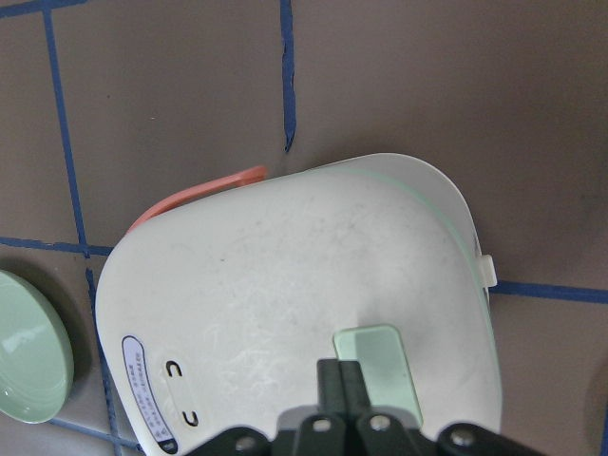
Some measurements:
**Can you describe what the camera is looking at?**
A rounded white plastic object with a coral-coloured loop, a pale green rectangle and a lavender strip lies on a brown surface marked with blue lines. Part of a pale green dish shows at the left edge. Dark gripper parts are visible at the bottom of the view.

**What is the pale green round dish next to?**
It is next to the rounded white plastic object, on that object's left side.

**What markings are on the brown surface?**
It is marked with straight blue lines that look like tape, some of them crossing.

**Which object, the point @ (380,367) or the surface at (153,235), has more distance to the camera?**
The surface at (153,235) is further away.

